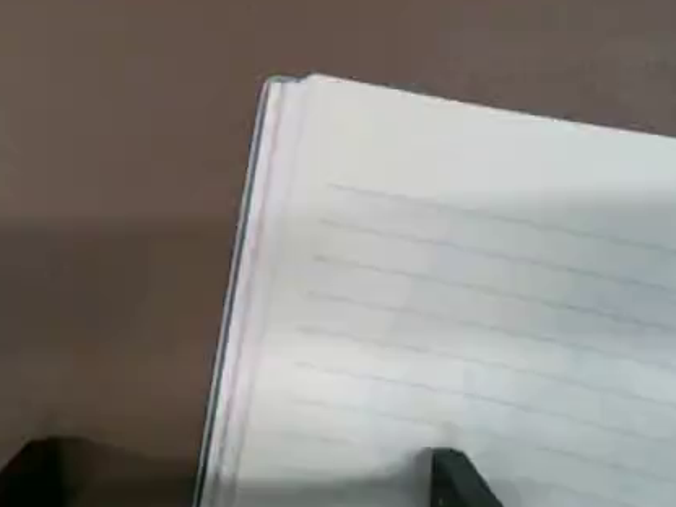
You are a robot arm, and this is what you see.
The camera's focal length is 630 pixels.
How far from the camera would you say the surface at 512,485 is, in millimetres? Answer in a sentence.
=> I'd estimate 142 mm.
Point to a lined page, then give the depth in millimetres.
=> 541,288, 139 mm
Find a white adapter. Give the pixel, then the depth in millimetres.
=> I'd need a view that shows the white adapter, and this one doesn't.
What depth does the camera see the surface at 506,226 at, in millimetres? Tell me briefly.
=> Approximately 138 mm.
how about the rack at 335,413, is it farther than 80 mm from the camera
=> I can't spot any rack.
